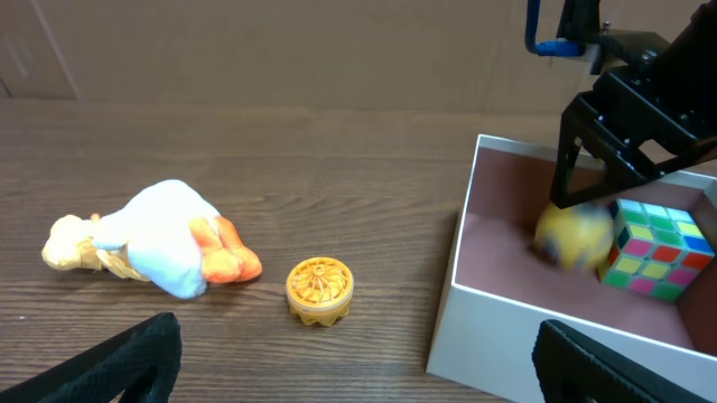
Under 50cm from the camera, the spot at column 653, row 263? (yes/no)
=> Yes
What's the camera's distance to the spot at column 133, row 162?
=> Its depth is about 44.5cm.
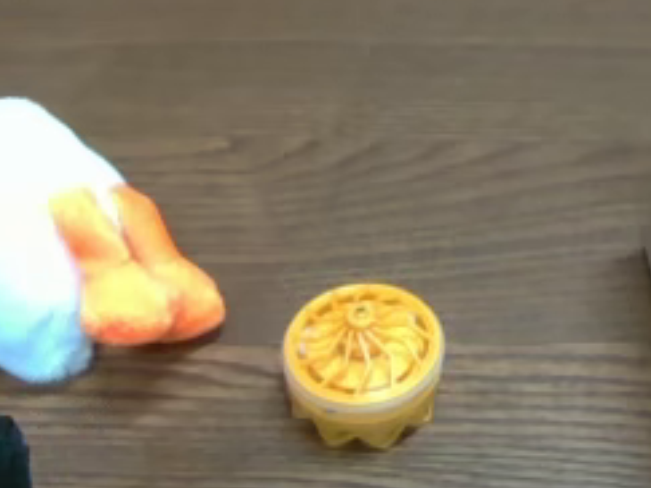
Under 30cm from the camera, the spot at column 550, row 33? (yes/no)
=> No
What's the camera's distance to the spot at column 234, row 218?
=> Its depth is about 36.7cm.
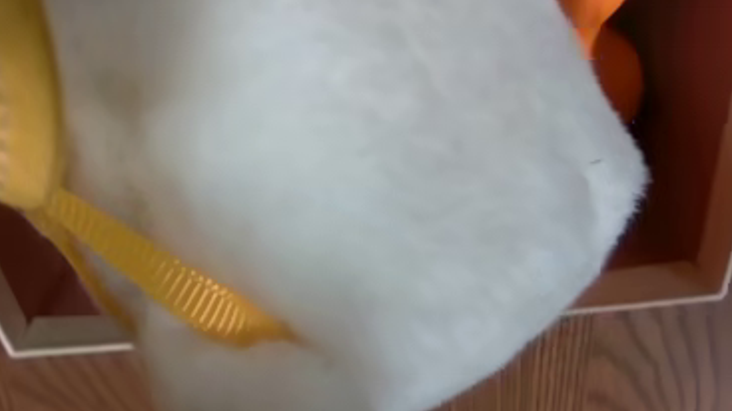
Under 60cm from the camera, the spot at column 10, row 390? (yes/no)
=> Yes
What's the camera's distance to the spot at column 659, row 214?
=> Its depth is about 19.4cm.
